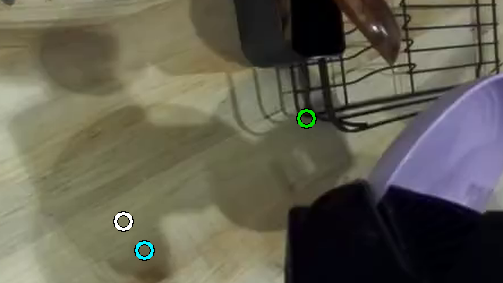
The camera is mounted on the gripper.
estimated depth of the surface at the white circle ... 14.8 inches
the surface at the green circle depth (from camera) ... 18.2 inches
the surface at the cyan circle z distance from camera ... 15.2 inches
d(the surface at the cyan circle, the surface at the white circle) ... 1.4 inches
